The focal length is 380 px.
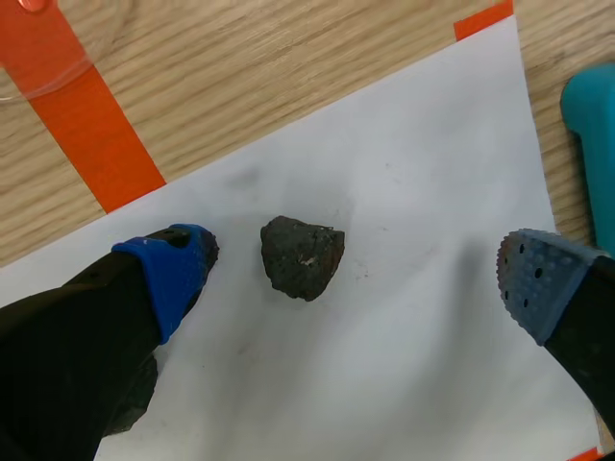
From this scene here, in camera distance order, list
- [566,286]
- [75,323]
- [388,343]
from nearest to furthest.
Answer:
[75,323]
[566,286]
[388,343]

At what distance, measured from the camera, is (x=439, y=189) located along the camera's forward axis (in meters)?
0.128

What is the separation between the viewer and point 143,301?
8.7 centimetres

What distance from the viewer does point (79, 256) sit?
11.5 cm

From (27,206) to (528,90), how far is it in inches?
6.26

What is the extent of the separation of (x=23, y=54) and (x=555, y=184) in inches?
6.66

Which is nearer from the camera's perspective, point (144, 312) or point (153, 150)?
point (144, 312)

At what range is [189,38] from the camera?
0.102 meters

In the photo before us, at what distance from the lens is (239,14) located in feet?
0.335

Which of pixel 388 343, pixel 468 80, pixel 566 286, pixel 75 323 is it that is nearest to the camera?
pixel 75 323

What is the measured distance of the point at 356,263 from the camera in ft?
0.432

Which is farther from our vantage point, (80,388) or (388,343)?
(388,343)

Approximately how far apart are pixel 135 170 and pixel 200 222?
0.079 ft

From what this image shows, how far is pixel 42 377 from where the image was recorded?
60mm

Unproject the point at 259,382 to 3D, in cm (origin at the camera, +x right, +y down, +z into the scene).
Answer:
(-1.9, 5.5, 14.1)

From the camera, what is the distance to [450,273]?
0.458 feet

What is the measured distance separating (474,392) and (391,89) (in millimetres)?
129

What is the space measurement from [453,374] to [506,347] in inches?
0.99

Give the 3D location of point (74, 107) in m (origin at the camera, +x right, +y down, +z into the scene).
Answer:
(-0.065, -0.036, 0.102)

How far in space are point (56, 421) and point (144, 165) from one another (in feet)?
0.232

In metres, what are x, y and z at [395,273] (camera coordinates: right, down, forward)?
(0.030, 0.013, 0.136)

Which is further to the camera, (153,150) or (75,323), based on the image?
(153,150)

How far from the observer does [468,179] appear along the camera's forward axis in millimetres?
128
